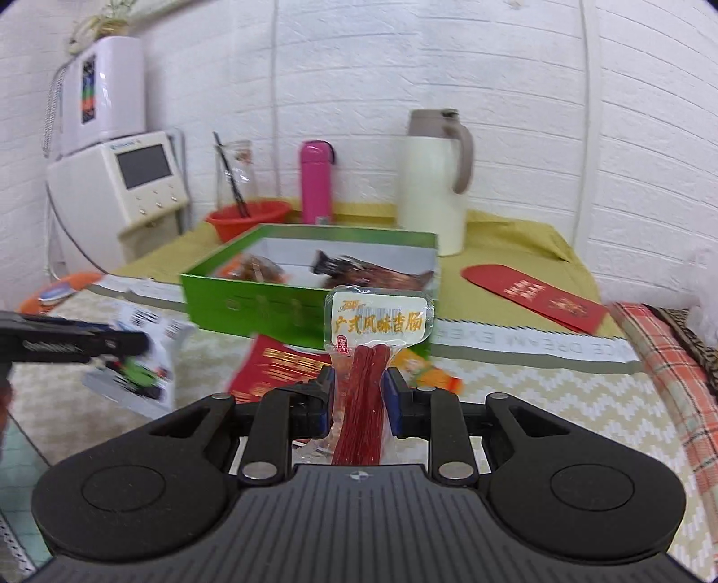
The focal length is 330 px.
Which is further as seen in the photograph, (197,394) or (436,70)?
(436,70)

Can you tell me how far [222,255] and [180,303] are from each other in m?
0.095

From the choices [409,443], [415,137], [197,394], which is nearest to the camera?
[409,443]

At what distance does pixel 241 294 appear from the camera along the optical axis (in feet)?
1.074

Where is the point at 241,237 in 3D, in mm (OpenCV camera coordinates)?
(-175, -79, 467)

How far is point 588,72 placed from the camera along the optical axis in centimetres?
43.9

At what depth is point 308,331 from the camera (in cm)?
32.8

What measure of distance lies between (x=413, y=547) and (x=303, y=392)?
6.2 centimetres

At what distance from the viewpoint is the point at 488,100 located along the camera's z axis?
543 millimetres

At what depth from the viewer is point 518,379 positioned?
0.933 feet

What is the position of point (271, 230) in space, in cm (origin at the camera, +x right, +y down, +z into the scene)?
(-14.4, -9.8, 52.0)

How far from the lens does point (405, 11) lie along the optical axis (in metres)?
0.496

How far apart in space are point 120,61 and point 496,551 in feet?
3.201

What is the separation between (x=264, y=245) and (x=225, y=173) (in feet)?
0.703

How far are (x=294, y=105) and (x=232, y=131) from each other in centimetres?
17.9

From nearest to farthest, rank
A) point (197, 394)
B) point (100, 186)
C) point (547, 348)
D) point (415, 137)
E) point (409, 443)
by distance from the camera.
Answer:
1. point (409, 443)
2. point (197, 394)
3. point (547, 348)
4. point (415, 137)
5. point (100, 186)

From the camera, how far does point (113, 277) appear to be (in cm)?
51.2

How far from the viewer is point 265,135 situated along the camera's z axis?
691 millimetres

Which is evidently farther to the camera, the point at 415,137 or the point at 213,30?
the point at 213,30

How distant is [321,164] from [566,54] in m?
0.562

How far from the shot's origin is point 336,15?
52.9 cm

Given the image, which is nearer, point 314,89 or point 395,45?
point 395,45

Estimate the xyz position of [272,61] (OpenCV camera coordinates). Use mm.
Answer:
(-200, -520, 608)
